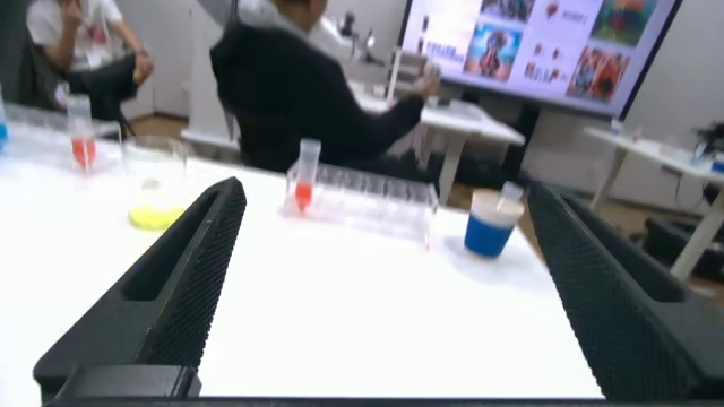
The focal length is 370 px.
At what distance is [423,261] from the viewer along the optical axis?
0.542m

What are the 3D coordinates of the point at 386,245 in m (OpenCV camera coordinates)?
(0.042, 0.059, 0.565)

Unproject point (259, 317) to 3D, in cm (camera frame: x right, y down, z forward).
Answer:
(-10.4, 11.5, 38.4)

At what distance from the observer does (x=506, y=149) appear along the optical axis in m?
3.407

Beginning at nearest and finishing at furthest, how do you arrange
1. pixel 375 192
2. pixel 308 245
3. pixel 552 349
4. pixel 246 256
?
pixel 552 349 < pixel 246 256 < pixel 308 245 < pixel 375 192

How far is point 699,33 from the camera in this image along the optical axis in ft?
9.248

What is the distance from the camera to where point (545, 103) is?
2908mm

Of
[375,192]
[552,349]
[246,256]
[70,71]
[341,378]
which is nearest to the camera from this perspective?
[341,378]

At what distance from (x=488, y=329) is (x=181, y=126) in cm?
363.3

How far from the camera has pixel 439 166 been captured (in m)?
3.007

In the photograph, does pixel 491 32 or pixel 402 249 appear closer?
pixel 402 249

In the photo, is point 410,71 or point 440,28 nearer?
point 410,71

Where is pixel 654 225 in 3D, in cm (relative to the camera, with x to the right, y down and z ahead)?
(197.4, 12.0, 242.8)

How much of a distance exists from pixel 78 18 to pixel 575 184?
4061 mm

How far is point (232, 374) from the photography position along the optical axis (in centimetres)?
31.5

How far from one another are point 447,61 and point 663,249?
1.999m

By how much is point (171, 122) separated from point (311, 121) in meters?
3.028

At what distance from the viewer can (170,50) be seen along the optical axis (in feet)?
10.960

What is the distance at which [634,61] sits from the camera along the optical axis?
2727mm

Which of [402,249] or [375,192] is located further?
[375,192]

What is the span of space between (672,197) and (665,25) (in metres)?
1.764

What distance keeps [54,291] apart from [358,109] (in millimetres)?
847

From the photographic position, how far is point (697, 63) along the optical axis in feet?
9.476
